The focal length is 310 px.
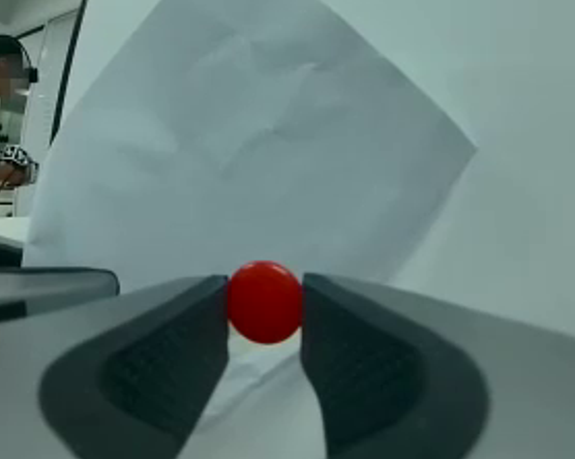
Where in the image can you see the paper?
[245,116]

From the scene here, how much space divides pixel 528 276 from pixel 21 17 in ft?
12.03

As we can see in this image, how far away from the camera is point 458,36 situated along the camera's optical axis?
0.571 feet

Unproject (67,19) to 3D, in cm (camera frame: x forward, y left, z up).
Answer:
(163.1, 167.5, 145.0)

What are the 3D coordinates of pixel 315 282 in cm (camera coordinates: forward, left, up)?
(11.0, -0.9, -1.8)

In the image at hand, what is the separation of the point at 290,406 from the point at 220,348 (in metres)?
0.15

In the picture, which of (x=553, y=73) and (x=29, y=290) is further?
(x=553, y=73)

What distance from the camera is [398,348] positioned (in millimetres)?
71

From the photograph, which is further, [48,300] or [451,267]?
[451,267]

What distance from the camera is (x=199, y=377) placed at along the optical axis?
0.338 feet

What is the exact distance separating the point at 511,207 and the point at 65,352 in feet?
0.74

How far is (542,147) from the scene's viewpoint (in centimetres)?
16.7

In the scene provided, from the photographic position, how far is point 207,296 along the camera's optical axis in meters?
0.10

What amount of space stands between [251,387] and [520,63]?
0.30 meters

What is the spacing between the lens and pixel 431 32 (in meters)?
0.18

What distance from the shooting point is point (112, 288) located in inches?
6.03

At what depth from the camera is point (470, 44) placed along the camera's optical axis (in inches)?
6.77

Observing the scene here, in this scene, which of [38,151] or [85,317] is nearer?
[85,317]
